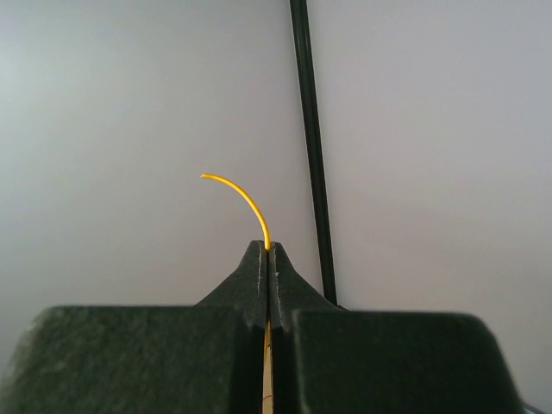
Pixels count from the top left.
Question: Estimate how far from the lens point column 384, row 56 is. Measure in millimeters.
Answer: Looks like 658 mm.

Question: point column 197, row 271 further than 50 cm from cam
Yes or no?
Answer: yes

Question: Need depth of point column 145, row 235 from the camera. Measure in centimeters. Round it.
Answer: Depth: 74 cm.

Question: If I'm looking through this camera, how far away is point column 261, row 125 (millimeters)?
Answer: Maybe 831 mm.

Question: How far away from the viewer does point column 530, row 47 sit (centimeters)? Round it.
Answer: Around 47 cm.

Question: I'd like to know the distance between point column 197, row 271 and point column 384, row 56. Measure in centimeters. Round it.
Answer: My estimate is 63 cm.

